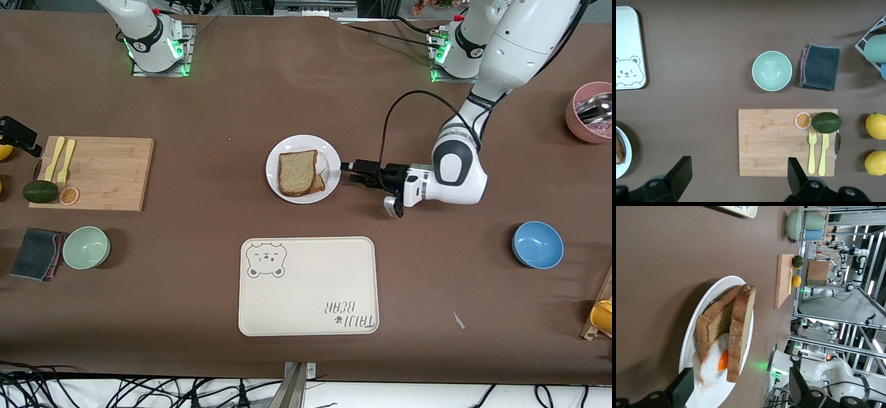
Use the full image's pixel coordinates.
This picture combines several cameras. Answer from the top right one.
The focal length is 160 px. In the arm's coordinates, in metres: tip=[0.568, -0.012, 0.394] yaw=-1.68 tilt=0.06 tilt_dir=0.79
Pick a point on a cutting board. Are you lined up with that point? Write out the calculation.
Cutting board: pixel (784, 142)
Spot straight below the gripper: (753, 110)
Error right in the picture ≈ 0.108 m
Error up in the picture ≈ -0.112 m
Picture right, in the arm's axes = (cos(yaw), sin(yaw)) = (cos(-1.68), sin(-1.68)) = (-0.109, -0.994)
Picture up, in the arm's axes = (-sin(yaw), cos(yaw)) = (0.994, -0.109)
Move = error right × picture right + error up × picture up = 0.108 × (-0.109, -0.994) + (-0.112) × (0.994, -0.109) = (-0.123, -0.095) m
New position = tip + move = (0.568, -0.012) + (-0.123, -0.095) = (0.445, -0.107) m
Length of the move = √((-0.123)² + (-0.095)²) = 0.155 m
Lined up (within 0.02 m)? 0.155 ≥ 0.02, so no
